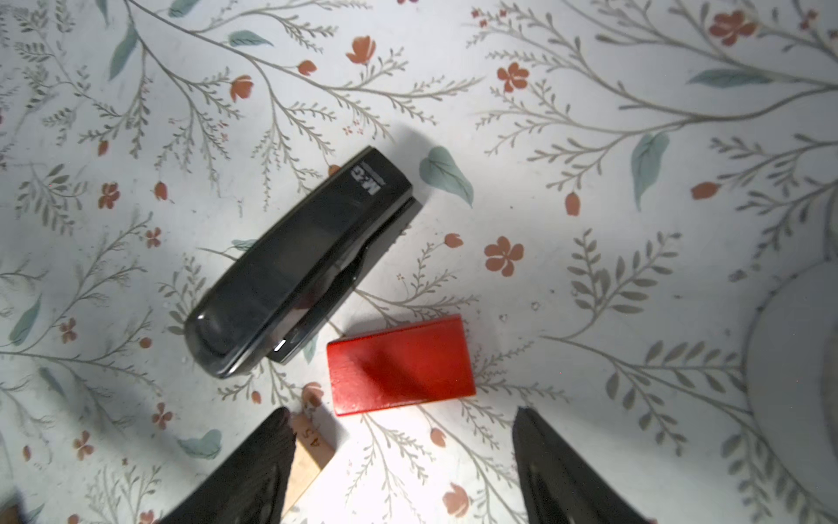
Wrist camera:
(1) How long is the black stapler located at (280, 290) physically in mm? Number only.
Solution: 97
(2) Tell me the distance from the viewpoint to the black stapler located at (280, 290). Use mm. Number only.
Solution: 104
